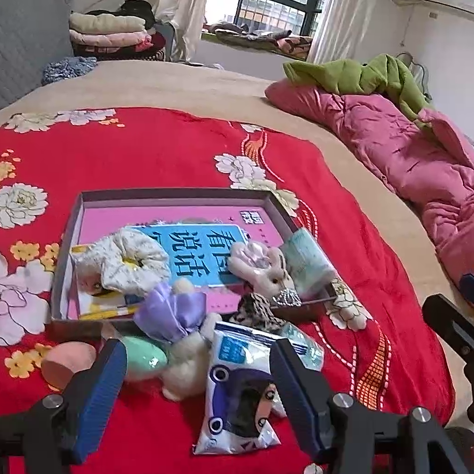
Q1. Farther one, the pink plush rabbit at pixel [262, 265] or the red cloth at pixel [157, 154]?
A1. the red cloth

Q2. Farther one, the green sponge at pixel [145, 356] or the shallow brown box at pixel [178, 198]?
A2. the shallow brown box

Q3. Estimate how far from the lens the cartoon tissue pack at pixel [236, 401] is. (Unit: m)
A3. 0.208 m

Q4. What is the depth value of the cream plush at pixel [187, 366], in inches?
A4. 9.2 in

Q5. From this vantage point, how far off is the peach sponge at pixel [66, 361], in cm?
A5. 21.2 cm

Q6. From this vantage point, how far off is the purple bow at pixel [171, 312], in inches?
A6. 8.9 in

